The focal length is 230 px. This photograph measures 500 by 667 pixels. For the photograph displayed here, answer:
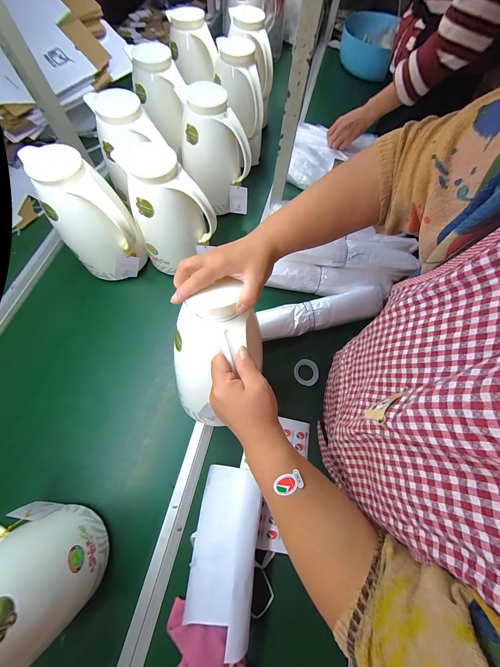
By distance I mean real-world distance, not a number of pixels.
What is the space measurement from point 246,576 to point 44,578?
279 mm

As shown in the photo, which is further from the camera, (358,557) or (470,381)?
(358,557)

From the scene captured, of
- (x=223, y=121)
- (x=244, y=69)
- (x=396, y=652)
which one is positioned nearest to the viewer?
(x=396, y=652)

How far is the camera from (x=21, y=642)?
0.890 feet

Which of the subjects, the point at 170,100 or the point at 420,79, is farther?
the point at 420,79

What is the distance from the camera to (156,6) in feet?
3.732

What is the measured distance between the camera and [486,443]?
140 mm

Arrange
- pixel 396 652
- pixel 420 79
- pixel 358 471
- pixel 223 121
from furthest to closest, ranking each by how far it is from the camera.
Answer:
pixel 420 79, pixel 223 121, pixel 358 471, pixel 396 652

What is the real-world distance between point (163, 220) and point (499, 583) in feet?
2.093

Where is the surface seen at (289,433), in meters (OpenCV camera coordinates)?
(0.083, 0.209, 0.490)

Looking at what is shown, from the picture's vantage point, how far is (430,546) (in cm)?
18.7

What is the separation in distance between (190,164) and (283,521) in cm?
77.0

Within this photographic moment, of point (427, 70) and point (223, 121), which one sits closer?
point (223, 121)

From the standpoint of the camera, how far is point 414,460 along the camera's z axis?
0.201m

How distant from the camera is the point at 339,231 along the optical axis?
325mm

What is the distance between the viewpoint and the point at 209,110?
49.4cm

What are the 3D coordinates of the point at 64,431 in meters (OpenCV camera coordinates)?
(-0.376, 0.198, 0.476)

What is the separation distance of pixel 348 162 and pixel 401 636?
0.469m

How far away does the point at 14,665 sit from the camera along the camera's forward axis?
0.267 m

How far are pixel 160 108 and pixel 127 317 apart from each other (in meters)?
0.545

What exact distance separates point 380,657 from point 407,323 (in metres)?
0.285

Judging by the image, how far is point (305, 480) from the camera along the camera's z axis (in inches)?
9.69

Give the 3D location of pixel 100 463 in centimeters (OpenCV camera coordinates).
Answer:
(-29.3, 25.5, 46.0)
